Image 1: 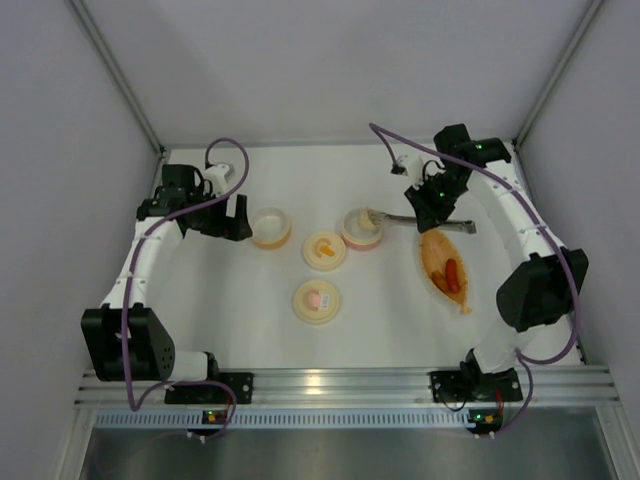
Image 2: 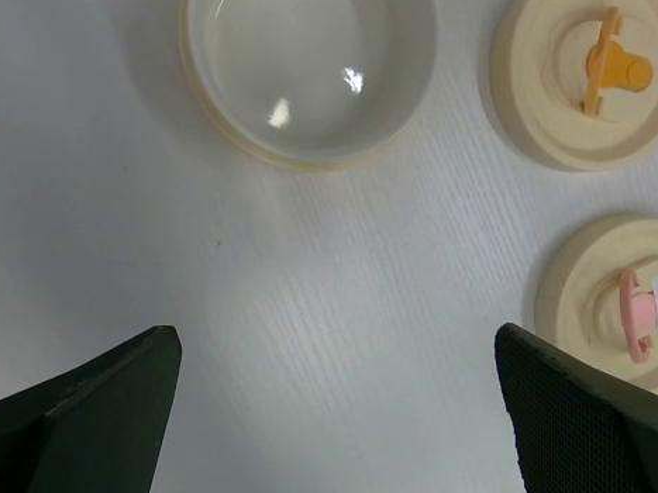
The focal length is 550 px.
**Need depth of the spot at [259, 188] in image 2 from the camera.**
28.9 cm

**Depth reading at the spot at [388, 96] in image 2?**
27.1 cm

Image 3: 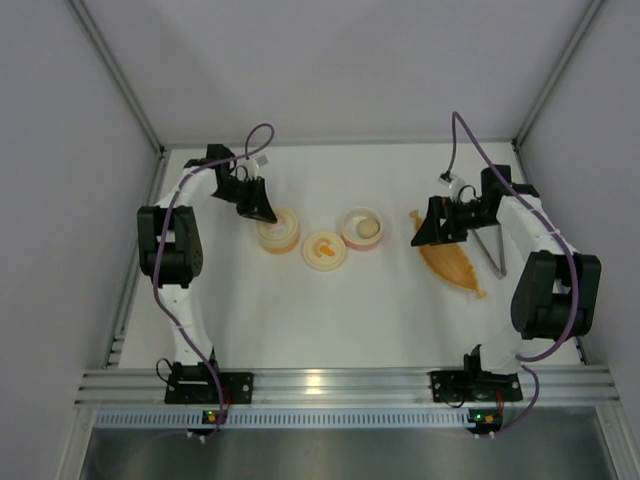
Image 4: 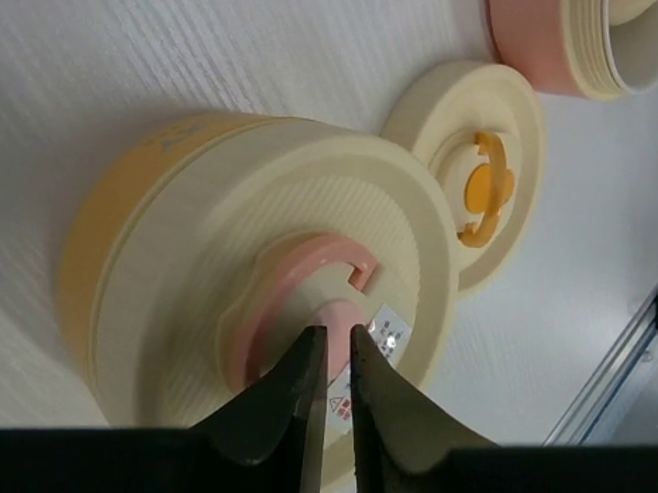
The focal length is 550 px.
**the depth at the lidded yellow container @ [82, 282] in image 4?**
13.7 cm

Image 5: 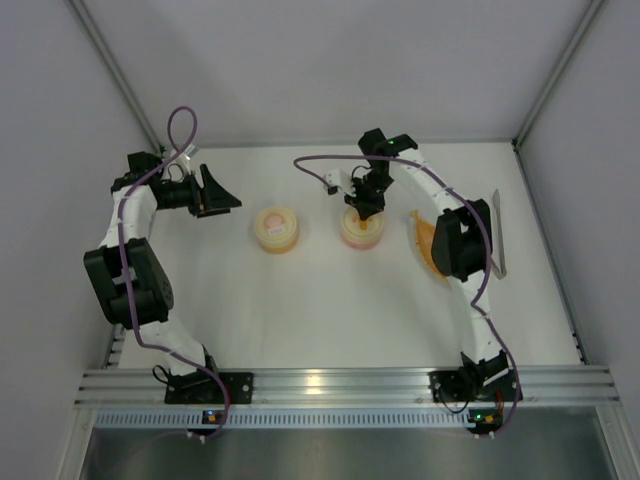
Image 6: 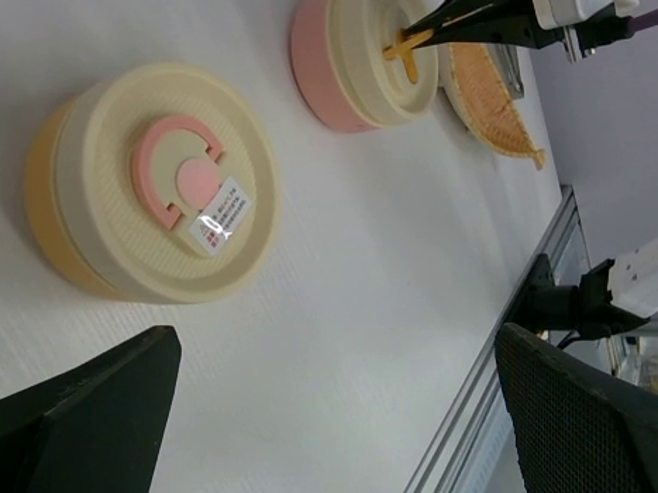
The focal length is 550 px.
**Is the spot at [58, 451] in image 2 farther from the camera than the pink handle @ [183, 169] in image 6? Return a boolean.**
false

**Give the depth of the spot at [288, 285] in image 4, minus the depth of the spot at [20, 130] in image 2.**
-12.7 cm

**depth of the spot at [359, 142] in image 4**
14.2 cm

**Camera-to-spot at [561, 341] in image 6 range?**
78.5 cm

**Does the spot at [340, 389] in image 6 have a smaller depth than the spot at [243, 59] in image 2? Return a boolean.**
false

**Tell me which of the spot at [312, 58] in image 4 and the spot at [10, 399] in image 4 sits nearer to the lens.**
the spot at [10, 399] in image 4

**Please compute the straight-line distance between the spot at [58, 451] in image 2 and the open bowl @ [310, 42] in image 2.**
23.5 cm

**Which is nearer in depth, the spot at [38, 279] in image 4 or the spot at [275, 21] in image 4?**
the spot at [38, 279] in image 4

